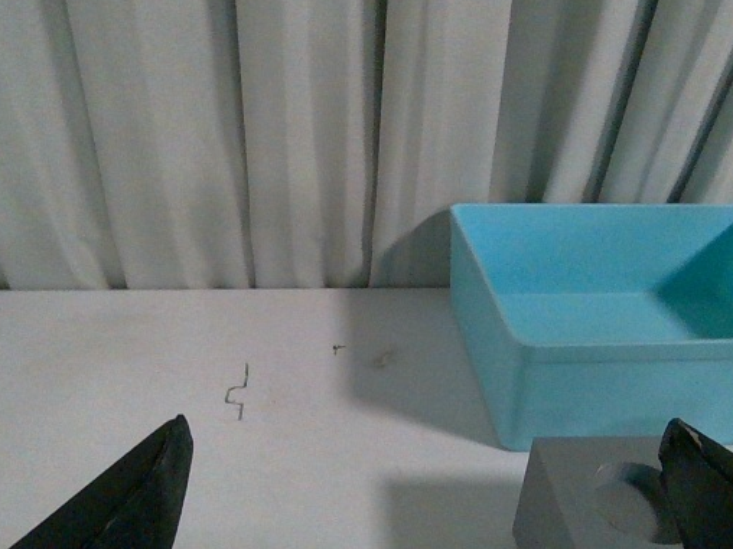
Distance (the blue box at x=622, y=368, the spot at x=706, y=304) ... 0.308 meters
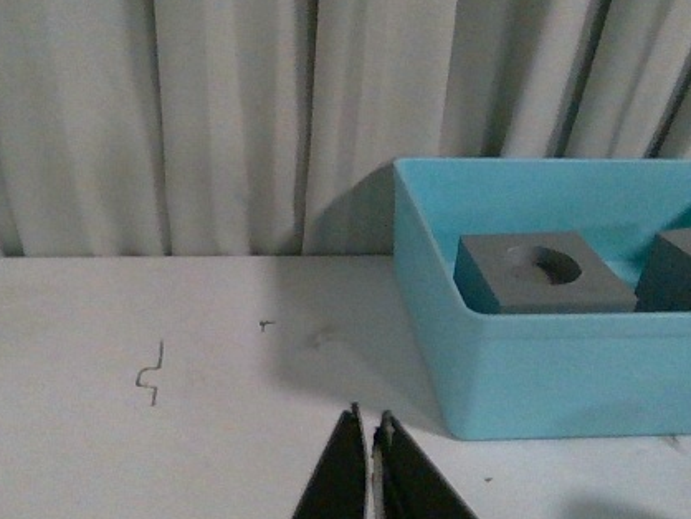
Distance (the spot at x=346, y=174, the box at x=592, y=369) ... 0.266 meters
